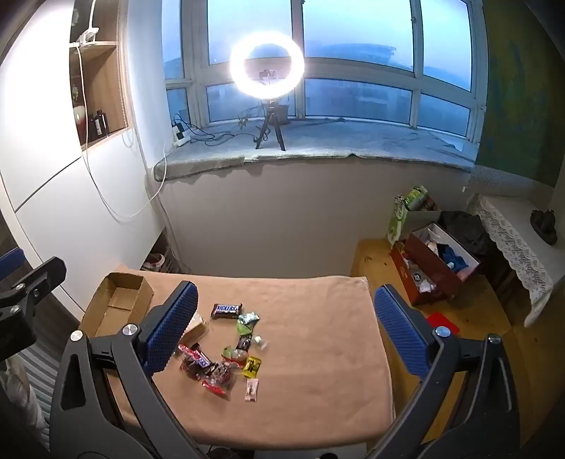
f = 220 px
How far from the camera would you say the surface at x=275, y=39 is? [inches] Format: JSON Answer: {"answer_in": 22.4}
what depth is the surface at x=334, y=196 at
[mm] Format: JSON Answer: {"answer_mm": 880}
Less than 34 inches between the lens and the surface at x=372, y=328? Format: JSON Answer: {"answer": true}
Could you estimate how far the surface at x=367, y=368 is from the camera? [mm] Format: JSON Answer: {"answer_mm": 351}
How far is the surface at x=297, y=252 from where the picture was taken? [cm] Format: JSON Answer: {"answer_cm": 107.0}
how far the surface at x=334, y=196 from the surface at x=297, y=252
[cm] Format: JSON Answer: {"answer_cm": 34.8}
